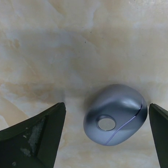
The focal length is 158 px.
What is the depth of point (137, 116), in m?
0.131
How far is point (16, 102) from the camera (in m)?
0.155
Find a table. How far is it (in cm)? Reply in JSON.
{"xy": [167, 36], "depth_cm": 12.0}
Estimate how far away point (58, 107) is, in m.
0.129
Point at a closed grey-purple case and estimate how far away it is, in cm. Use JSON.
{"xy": [116, 114], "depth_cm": 13.0}
